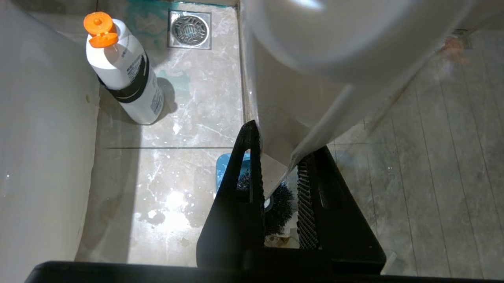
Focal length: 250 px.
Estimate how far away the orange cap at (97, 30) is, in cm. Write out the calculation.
Physical size ~ 2.8 cm
Opposite edges: (89, 33), (113, 25)
Size in the image = sqrt((113 - 89)**2 + (33 - 25)**2) = 25 px
Distance = focal length * physical size / size in the image = 250 * 2.8 / 25 = 28.0 cm
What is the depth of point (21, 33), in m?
0.312
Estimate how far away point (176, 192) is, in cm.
51.4
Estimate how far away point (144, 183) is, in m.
0.509
